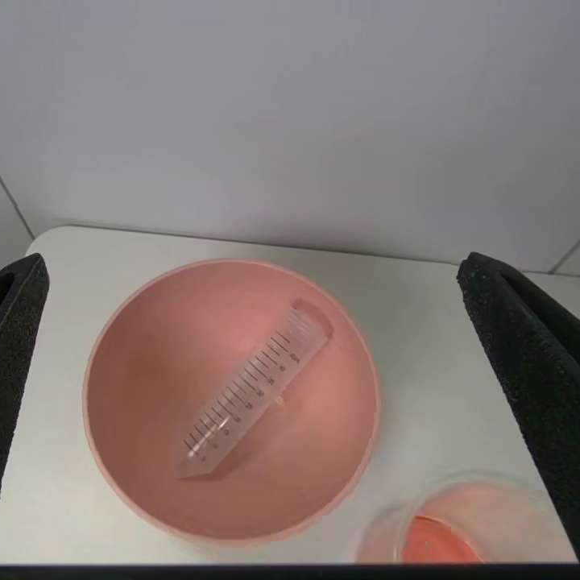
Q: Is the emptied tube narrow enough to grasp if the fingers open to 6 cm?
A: yes
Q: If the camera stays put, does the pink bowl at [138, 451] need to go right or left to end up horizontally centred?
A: right
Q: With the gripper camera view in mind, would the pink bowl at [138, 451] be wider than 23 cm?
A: no
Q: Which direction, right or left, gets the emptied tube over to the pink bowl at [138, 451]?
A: left
